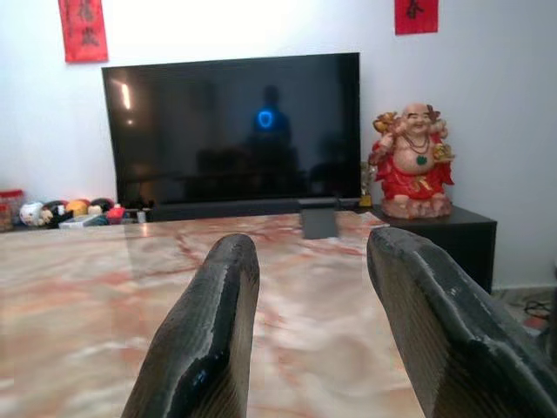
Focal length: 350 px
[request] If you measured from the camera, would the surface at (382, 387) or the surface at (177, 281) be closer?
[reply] the surface at (382, 387)
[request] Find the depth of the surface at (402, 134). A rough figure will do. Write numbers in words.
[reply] one thousand three hundred fifty-six millimetres
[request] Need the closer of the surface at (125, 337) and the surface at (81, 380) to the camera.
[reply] the surface at (81, 380)
